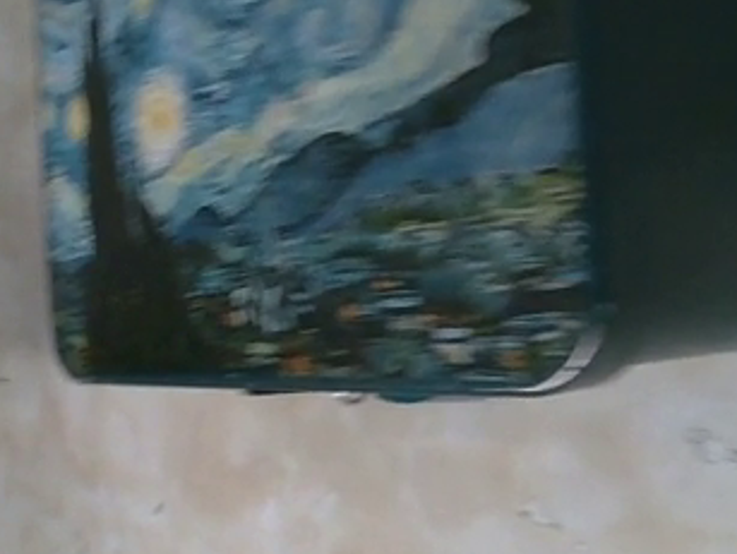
- Range to point (x=502, y=411)?
- approx. 24.1 cm
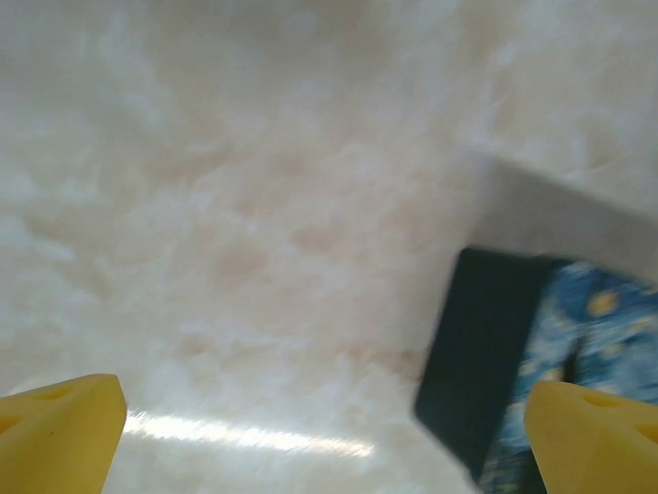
- Range to point (x=97, y=440)?
- approx. 8.5 cm
